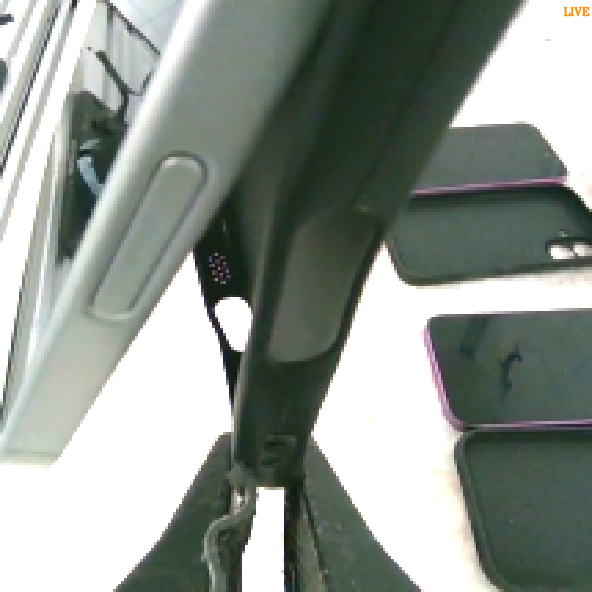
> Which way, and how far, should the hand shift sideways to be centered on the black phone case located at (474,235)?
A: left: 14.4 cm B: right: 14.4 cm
B: right: 14.4 cm
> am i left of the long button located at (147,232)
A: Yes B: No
B: No
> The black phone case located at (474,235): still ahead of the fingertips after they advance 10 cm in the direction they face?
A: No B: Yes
B: Yes
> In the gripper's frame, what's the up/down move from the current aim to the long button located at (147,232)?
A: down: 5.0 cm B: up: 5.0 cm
B: up: 5.0 cm
